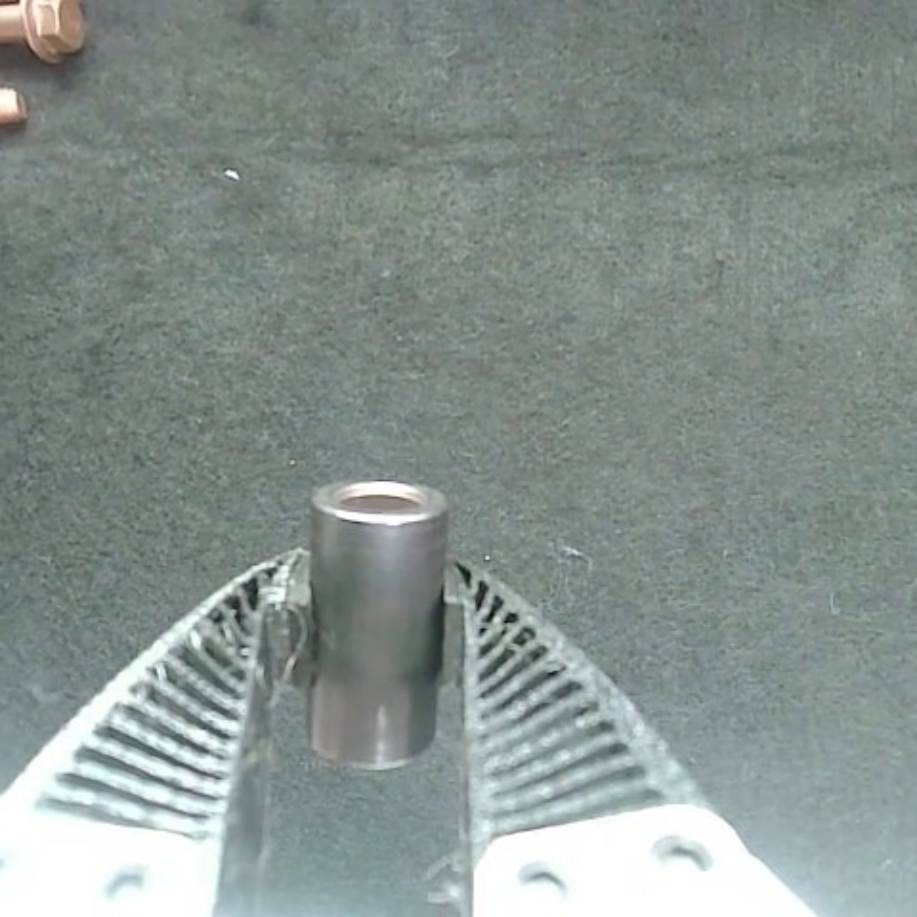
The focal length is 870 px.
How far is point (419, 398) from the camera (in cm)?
23.0
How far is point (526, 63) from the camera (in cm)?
25.0
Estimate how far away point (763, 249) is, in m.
0.227
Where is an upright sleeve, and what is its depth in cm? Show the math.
Pixel: (381, 652)
Endpoints: (314, 623), (444, 625)
Size in the image = √((444 − 314)² + (625 − 623)²) = 130 px
Physical size ≈ 1.8 cm
Depth = focal length × physical size ÷ size in the image = 870 × 1.8 ÷ 130 = 12.0 cm
